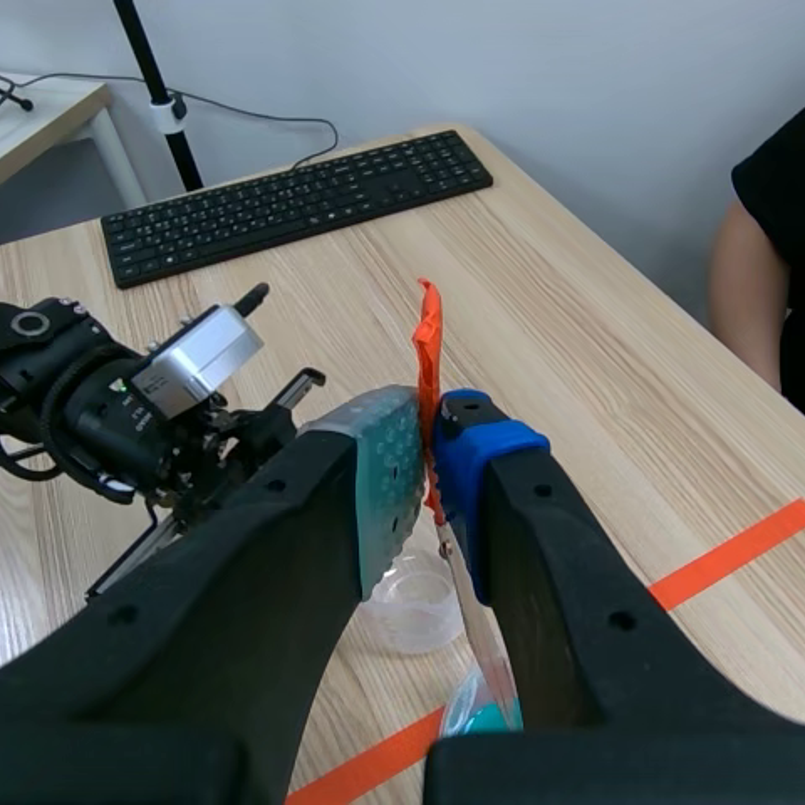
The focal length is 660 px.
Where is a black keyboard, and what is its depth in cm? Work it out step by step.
Location: (299, 200)
Endpoints: (108, 255), (476, 156)
Size in the image = √((476 - 108)² + (255 - 156)²) = 381 px
Actual size ≈ 41.7 cm
Depth = focal length × actual size / size in the image = 660 × 41.7 / 381 = 72.2 cm
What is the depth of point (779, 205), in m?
0.666
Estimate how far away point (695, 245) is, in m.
0.949
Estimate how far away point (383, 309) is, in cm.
63.2
